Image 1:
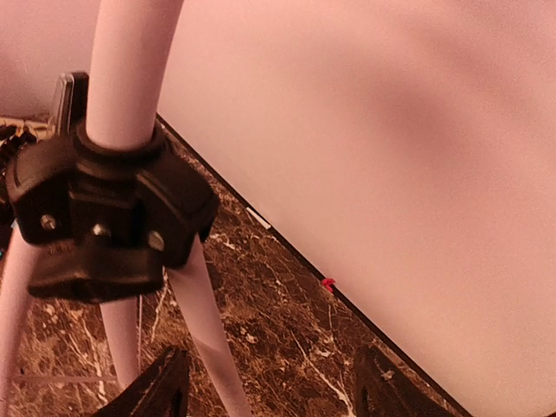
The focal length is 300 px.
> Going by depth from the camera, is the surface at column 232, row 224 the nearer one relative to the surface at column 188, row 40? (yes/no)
Yes
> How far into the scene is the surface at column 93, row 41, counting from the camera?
The depth is 21.9 in.
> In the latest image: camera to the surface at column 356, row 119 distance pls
It's about 16.0 in away.
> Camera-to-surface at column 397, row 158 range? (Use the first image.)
15.0 in from the camera.
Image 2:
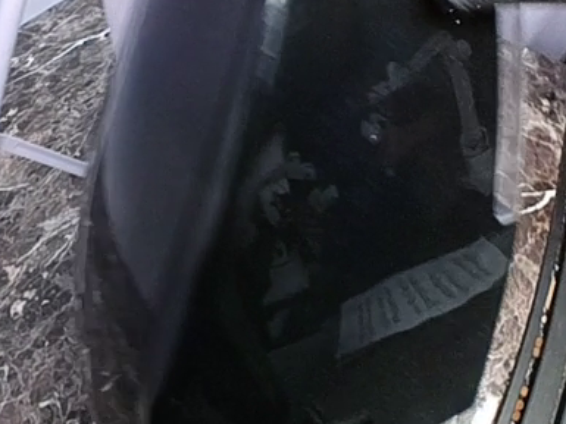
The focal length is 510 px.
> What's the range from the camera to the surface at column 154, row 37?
Roughly 3.6 in from the viewpoint.
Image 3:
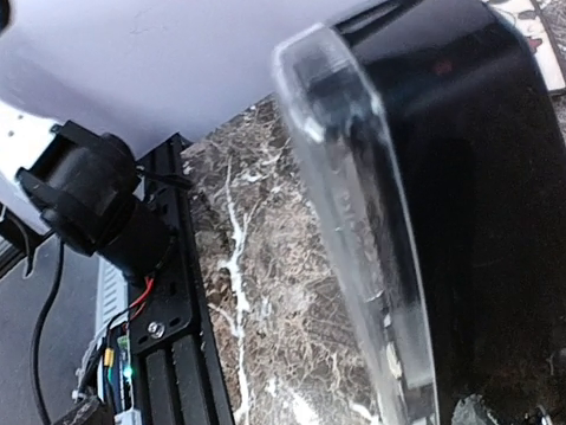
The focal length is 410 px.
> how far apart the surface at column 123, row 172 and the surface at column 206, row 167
Straight line: 6.1 in.
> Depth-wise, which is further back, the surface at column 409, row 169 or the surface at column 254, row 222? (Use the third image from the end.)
Probably the surface at column 254, row 222.
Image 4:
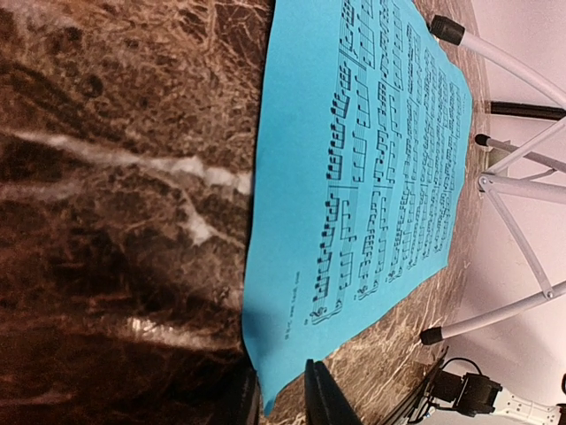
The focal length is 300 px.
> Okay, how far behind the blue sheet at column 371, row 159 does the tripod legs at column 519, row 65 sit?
About 1.1 in.
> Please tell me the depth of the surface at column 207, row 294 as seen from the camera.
About 3.0 in.
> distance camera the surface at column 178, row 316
It's 2.8 in away.
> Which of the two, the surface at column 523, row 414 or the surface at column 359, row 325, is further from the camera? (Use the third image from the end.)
The surface at column 523, row 414 is further away.
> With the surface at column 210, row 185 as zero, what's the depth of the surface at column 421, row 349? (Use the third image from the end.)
By about 1.4 in.
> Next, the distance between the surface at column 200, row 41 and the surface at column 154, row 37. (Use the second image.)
It's about 0.7 in.
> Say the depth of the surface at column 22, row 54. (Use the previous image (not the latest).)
Estimated at 16.0 in.
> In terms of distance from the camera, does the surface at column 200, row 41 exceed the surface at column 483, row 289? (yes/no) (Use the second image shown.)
No
